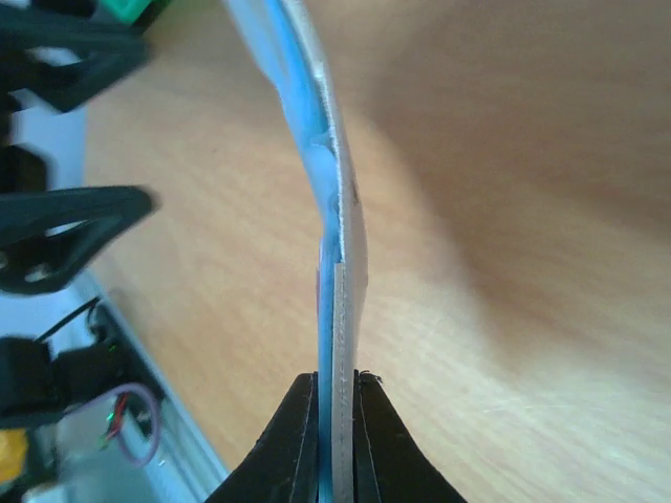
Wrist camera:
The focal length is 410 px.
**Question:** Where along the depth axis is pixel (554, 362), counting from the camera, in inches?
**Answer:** 6.1

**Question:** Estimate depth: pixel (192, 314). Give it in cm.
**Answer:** 36.9

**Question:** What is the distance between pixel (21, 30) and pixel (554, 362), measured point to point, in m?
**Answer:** 0.244

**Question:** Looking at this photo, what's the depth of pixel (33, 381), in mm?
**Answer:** 397

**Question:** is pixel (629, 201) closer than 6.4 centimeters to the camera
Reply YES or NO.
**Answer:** NO

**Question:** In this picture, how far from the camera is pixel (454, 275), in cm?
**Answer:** 18.3

